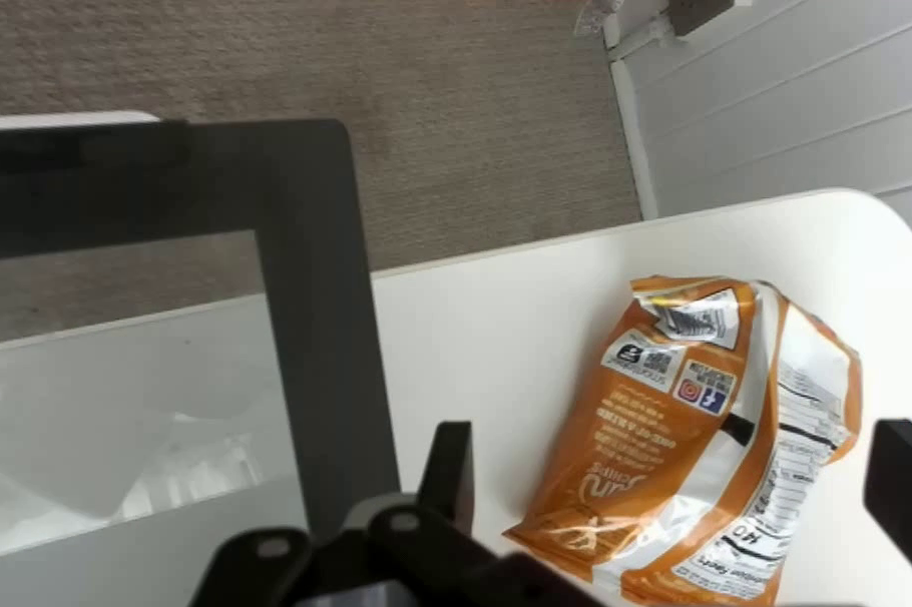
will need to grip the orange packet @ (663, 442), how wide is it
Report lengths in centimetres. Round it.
~10 cm
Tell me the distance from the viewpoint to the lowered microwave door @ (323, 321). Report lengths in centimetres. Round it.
~19 cm
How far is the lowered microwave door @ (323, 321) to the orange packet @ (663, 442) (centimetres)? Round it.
~14 cm
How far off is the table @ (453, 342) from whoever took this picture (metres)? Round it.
~0.27 m
